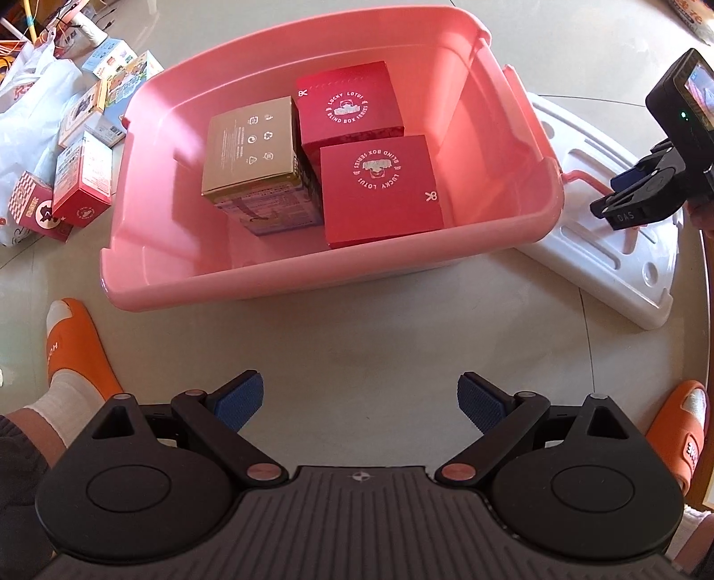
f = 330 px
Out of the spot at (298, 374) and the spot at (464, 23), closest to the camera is the spot at (464, 23).
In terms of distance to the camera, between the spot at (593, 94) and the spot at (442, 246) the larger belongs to the spot at (593, 94).
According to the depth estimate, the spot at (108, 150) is 364 mm from the camera.
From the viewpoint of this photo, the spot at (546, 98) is 317 mm away.
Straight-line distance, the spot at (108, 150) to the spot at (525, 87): 603 mm.
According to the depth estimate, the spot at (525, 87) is 322 mm from the camera.
